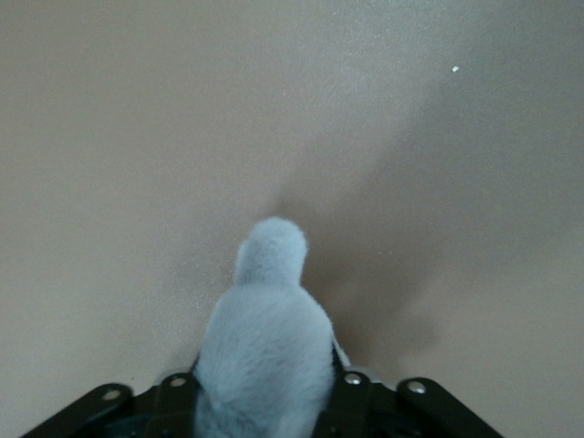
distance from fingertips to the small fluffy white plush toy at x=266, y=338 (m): 0.050
